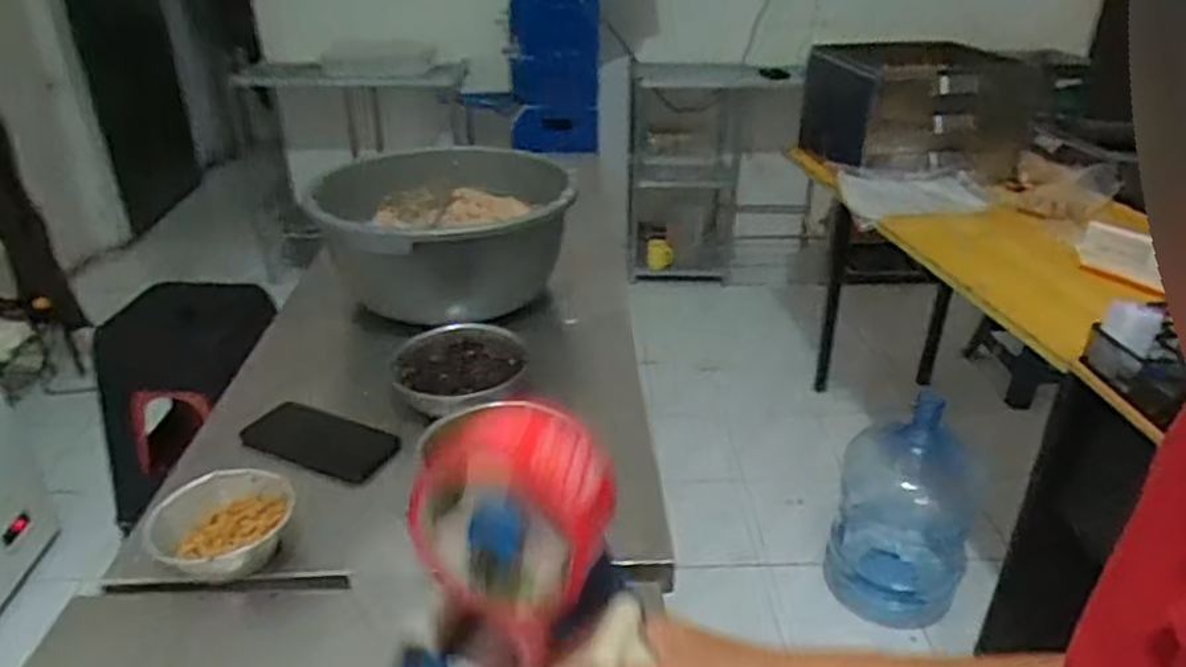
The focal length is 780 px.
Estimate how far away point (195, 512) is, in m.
0.66
